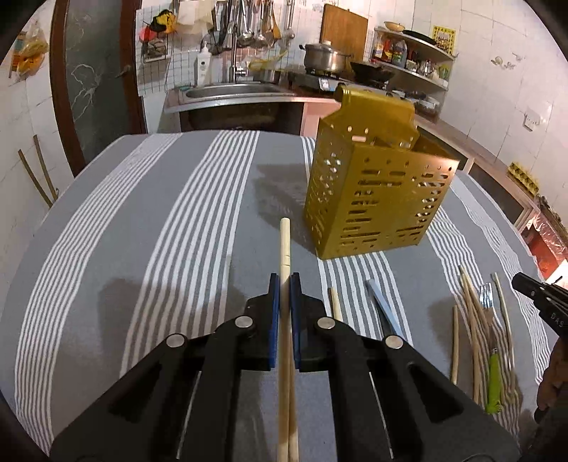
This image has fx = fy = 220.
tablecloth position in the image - 159,227
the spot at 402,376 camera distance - 4.7 cm
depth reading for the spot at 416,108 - 136.3 cm
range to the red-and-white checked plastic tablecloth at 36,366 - Red-and-white checked plastic tablecloth not found
